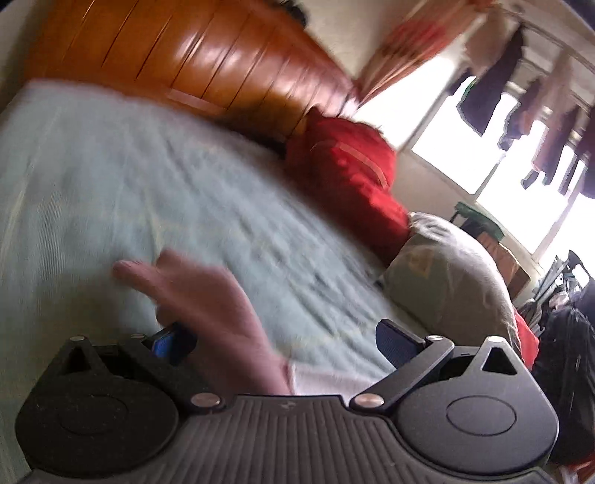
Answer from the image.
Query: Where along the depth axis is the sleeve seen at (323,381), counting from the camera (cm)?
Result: Estimated at 22.5 centimetres.
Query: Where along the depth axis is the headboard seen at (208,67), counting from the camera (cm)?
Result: Estimated at 73.2 centimetres.
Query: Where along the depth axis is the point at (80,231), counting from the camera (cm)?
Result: Estimated at 18.2 centimetres.
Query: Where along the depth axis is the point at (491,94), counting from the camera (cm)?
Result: Estimated at 105.6 centimetres.
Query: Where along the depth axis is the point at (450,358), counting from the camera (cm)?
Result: Estimated at 7.9 centimetres.
